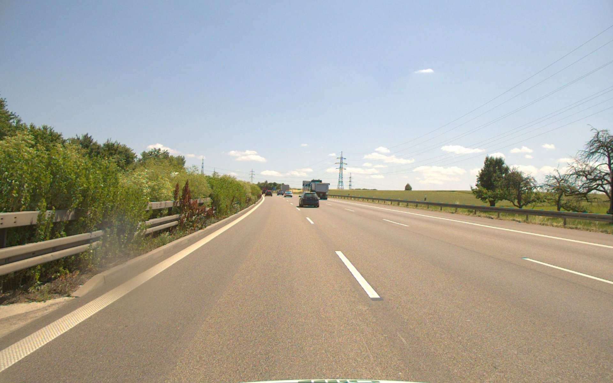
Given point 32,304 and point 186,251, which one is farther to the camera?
point 186,251

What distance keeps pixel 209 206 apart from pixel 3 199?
14681 mm

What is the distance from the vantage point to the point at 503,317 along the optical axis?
20.7 feet

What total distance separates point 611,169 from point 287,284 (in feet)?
165

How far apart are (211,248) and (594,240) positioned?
12.4 meters

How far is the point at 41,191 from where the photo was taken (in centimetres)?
779

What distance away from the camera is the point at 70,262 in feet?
28.4

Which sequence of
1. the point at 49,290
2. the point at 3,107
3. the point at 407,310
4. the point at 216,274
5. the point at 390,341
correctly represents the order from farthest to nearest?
the point at 3,107
the point at 216,274
the point at 49,290
the point at 407,310
the point at 390,341

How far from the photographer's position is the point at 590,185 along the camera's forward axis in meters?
49.5

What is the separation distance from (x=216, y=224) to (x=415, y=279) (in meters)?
13.9

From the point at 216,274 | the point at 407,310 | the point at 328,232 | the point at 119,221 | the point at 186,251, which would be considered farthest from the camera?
the point at 328,232

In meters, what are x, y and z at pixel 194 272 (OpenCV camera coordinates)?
(-2.19, 1.51, 9.71)

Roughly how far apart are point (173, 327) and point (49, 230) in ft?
10.4

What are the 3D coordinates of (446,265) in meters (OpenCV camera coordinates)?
(2.83, 1.54, 10.81)

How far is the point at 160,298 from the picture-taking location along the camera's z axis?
23.9 feet

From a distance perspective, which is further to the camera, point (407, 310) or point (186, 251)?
point (186, 251)

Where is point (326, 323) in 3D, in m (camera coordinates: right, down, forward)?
(0.17, 1.50, 6.01)

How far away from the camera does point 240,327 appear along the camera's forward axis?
5.82 metres

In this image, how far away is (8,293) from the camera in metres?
7.14

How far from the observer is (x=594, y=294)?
7.68 metres

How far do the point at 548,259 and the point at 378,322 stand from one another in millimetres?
7508

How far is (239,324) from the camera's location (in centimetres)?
586

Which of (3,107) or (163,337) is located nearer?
(163,337)
